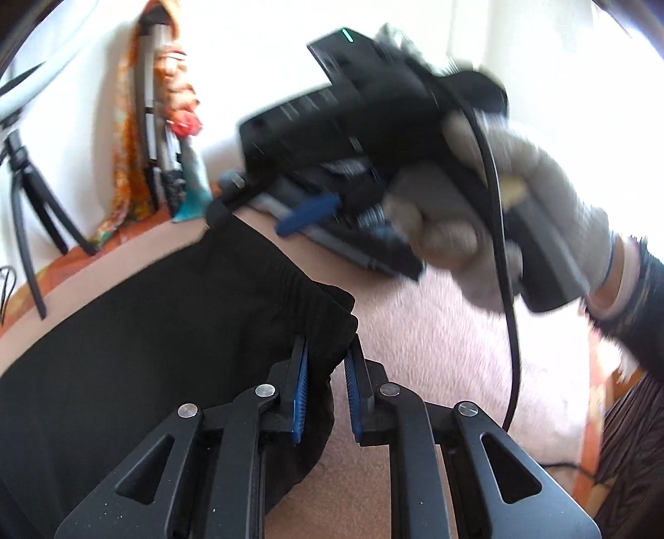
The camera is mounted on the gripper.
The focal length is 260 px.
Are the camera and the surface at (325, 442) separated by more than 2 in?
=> yes
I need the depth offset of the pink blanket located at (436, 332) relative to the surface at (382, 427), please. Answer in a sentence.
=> It's 5.2 in deeper.
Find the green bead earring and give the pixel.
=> I can't answer that: there isn't a green bead earring in the photo.
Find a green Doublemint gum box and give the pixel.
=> I don't see any green Doublemint gum box in this image.
